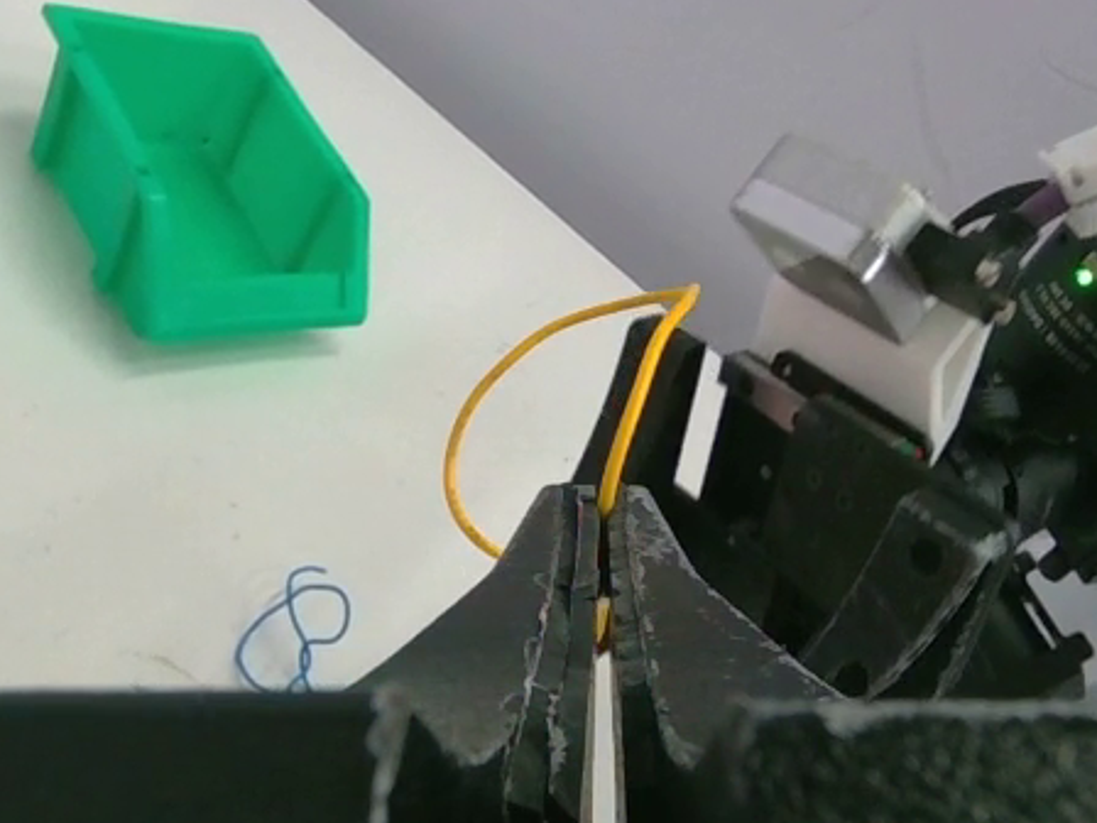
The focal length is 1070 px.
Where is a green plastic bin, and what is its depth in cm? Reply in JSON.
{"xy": [187, 160], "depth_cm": 62.0}
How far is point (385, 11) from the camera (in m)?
0.868
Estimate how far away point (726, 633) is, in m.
0.091
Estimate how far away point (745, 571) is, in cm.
28.9
